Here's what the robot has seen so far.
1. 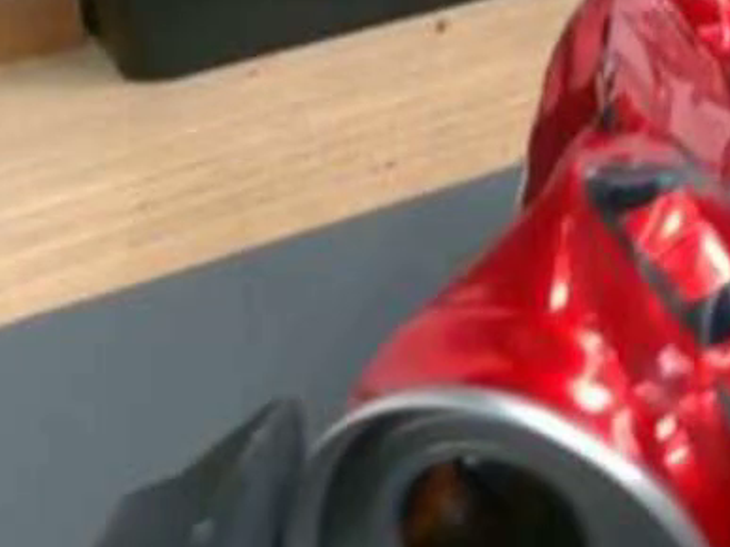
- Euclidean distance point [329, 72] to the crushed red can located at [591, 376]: 28.0 cm
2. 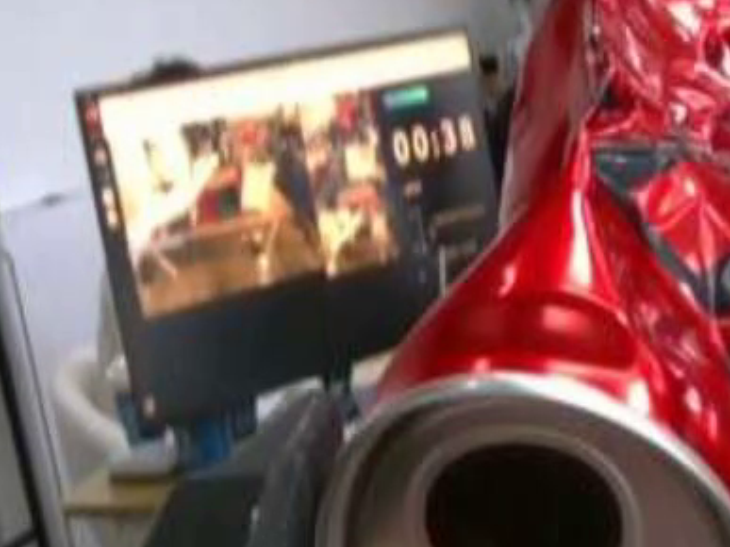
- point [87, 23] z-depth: 324.9 cm
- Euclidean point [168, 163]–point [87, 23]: 211.0 cm
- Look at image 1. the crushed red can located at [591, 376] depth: 9.0 cm
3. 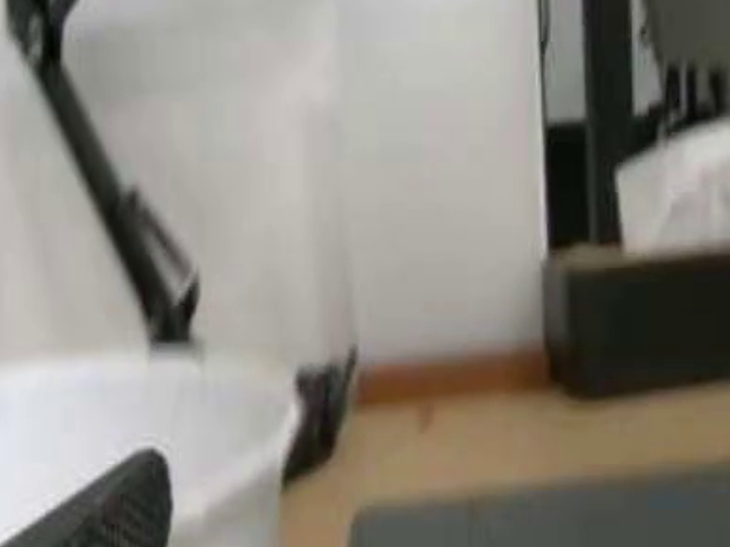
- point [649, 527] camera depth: 44.9 cm
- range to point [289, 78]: 75.5 cm
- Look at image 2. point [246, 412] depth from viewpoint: 137.0 cm
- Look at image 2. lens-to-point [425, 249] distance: 142.9 cm
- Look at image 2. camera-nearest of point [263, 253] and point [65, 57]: point [263, 253]
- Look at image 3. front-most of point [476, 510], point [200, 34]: point [476, 510]
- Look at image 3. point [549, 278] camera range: 69.0 cm
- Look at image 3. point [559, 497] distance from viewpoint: 50.0 cm
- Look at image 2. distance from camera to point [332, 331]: 138.9 cm
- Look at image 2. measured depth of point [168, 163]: 130.9 cm
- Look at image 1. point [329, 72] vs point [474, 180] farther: point [329, 72]
